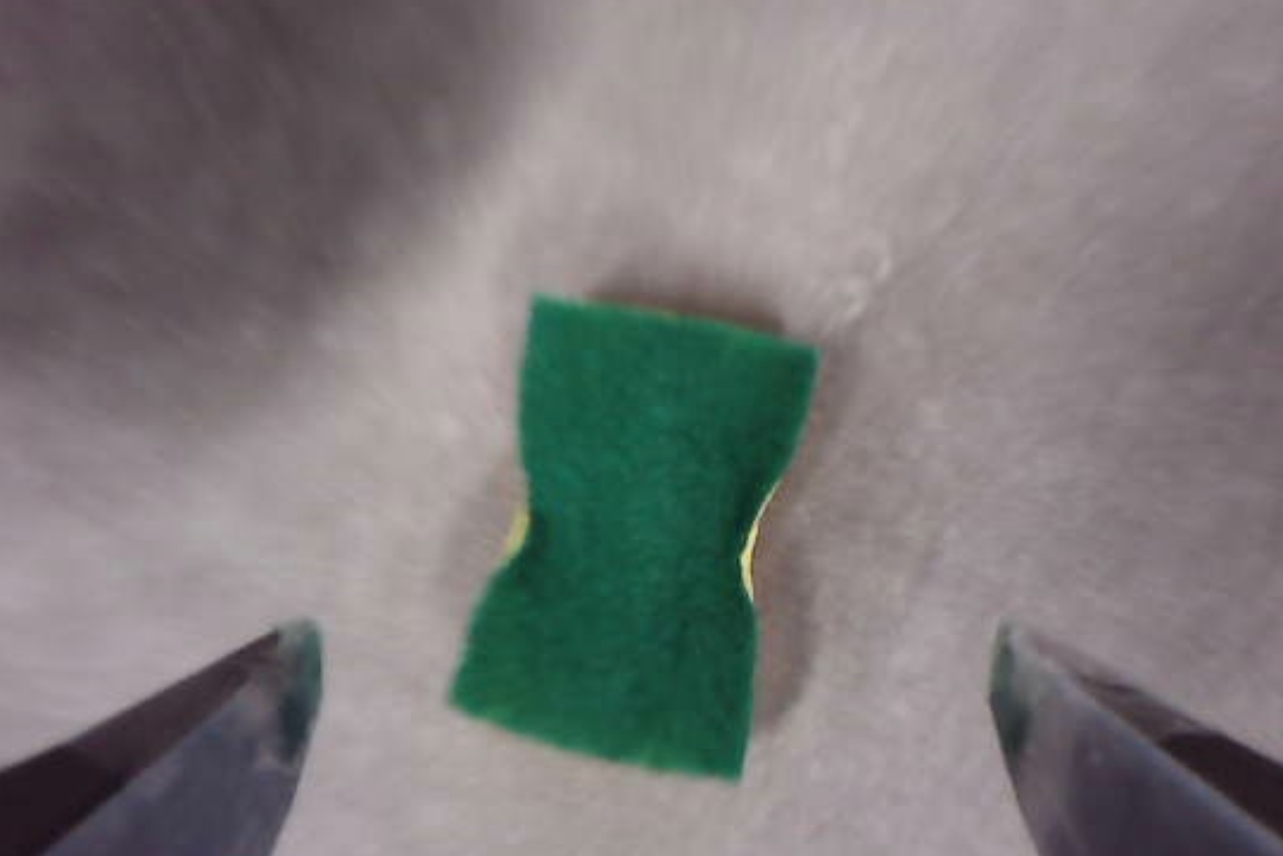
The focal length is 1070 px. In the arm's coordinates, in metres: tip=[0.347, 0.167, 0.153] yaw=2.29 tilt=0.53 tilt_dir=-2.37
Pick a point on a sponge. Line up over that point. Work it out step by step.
Sponge: at (609, 647)
Spot straight below the gripper: (666, 634)
Error right in the picture ≈ -0.013 m
Error up in the picture ≈ -0.002 m
Picture right, in the arm's axes = (cos(yaw), sin(yaw)) = (cos(2.29), sin(2.29)) = (-0.659, 0.752)
Picture up, in the arm's axes = (-sin(yaw), cos(yaw)) = (-0.752, -0.659)
Move = error right × picture right + error up × picture up = -0.013 × (-0.659, 0.752) + (-0.002) × (-0.752, -0.659) = (0.010, -0.008) m
Target = tip + move = (0.347, 0.167) + (0.010, -0.008) = (0.357, 0.159) m
Distance to move = √(0.010² + (-0.008)²) = 0.013 m
Already lined up (within 0.02 m)? 0.013 < 0.02, so yes
